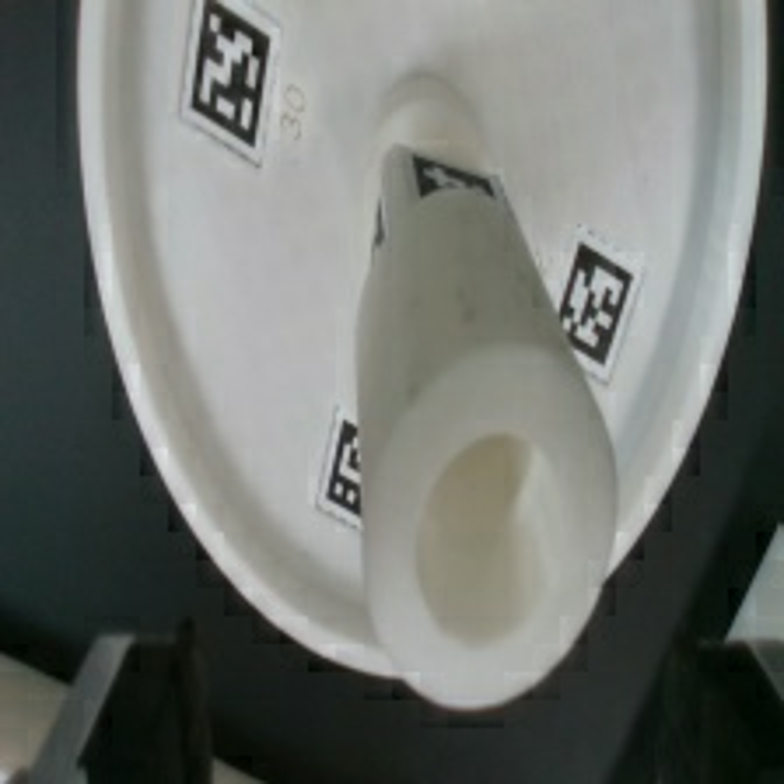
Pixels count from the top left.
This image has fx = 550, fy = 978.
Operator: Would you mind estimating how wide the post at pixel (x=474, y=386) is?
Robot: approximately 1.5 inches
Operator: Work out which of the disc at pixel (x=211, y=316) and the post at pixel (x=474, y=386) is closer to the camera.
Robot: the post
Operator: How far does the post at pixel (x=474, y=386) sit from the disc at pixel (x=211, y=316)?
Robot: approximately 5.1 inches
